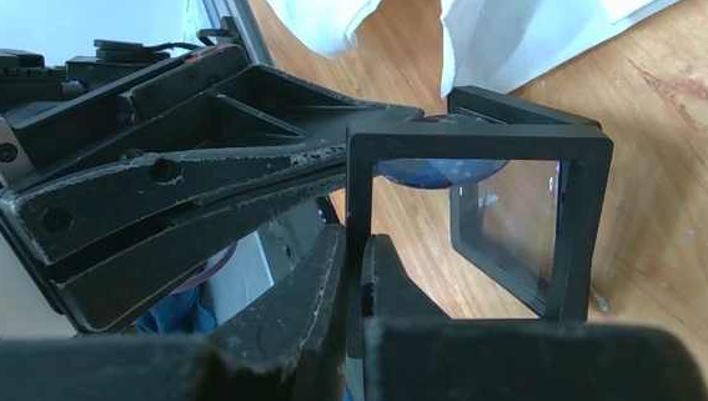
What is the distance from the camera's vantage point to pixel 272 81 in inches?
8.15

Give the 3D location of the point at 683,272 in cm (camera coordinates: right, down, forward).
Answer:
(9.3, 2.0, 14.7)

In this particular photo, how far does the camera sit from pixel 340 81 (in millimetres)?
335

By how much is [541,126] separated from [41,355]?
130mm

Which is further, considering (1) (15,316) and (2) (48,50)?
(2) (48,50)

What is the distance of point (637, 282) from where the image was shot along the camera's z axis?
161mm

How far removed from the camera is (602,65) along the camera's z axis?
165 mm

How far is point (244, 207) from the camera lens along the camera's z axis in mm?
175

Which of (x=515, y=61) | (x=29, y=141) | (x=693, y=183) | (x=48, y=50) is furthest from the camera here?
(x=48, y=50)

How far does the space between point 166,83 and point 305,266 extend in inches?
4.26

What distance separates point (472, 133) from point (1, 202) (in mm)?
133

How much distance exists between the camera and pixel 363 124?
5.50 inches

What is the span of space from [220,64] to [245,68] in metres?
0.01

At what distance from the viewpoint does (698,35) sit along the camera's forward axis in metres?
0.14

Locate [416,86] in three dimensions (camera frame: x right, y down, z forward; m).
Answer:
(0.031, -0.056, 0.260)

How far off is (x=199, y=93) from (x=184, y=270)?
66 mm

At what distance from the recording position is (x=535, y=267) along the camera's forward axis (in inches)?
6.54

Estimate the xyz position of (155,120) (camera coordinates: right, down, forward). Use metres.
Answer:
(-0.067, -0.027, 0.184)

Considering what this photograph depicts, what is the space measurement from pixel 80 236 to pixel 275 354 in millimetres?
116

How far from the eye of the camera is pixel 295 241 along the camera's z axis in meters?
0.42

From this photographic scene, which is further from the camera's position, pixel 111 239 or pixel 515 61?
pixel 515 61

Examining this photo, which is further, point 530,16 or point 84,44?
point 84,44

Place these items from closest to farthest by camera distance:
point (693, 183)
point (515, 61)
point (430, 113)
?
point (693, 183)
point (515, 61)
point (430, 113)
